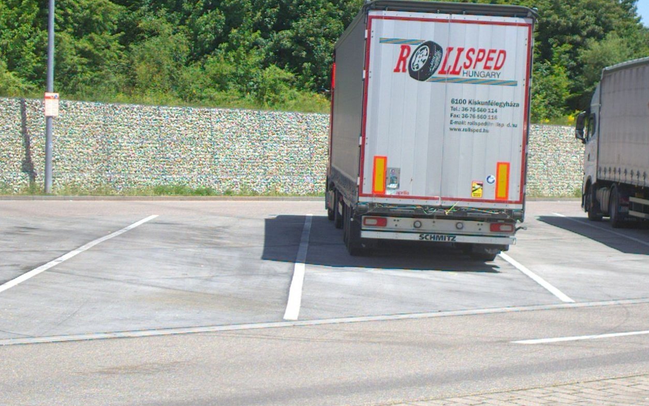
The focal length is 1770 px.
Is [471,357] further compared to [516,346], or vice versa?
[516,346]

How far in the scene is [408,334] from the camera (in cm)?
1737

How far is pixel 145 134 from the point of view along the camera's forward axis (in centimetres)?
5101

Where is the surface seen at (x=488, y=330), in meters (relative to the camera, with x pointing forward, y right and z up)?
(17.91, 1.66, -1.28)

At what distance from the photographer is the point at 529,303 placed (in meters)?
22.0

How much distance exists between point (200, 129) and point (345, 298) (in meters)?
31.2

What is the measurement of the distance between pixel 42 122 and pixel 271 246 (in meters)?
19.5

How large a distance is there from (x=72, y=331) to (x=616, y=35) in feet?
187

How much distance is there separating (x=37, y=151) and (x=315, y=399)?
1468 inches

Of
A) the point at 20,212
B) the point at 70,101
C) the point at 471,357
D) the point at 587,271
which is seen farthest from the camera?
the point at 70,101

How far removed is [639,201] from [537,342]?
26.6m

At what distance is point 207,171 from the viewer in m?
52.5

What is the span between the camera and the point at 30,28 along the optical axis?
5127 cm

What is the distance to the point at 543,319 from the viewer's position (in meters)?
19.5

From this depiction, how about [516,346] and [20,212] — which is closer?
[516,346]

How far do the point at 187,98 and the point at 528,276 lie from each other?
91.1ft

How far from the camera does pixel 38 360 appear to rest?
47.6 feet

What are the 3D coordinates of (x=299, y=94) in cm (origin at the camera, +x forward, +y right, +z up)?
(5766, -79, 349)

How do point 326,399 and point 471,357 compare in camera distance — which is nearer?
point 326,399

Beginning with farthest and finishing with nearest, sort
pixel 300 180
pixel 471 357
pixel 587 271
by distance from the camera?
1. pixel 300 180
2. pixel 587 271
3. pixel 471 357

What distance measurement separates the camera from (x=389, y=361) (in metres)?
14.6

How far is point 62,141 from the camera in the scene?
4889 cm

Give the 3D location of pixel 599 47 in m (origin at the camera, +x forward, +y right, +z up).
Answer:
(70.31, 10.91, 6.11)
